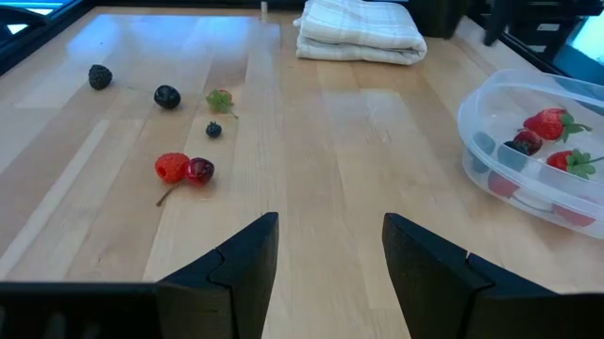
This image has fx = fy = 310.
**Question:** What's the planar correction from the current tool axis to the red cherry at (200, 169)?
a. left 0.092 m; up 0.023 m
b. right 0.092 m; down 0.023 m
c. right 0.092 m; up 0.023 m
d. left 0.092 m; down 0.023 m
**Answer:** d.

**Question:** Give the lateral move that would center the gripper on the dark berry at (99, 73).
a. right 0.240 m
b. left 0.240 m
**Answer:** b.

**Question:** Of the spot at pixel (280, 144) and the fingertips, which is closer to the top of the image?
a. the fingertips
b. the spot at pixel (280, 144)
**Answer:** b.

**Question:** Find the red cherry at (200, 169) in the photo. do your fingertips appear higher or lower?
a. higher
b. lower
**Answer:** b.

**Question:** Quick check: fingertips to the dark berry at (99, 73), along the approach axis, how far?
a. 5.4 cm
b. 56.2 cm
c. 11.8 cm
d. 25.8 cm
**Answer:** d.

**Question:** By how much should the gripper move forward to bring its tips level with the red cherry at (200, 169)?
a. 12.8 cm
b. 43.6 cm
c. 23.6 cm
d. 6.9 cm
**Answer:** a.

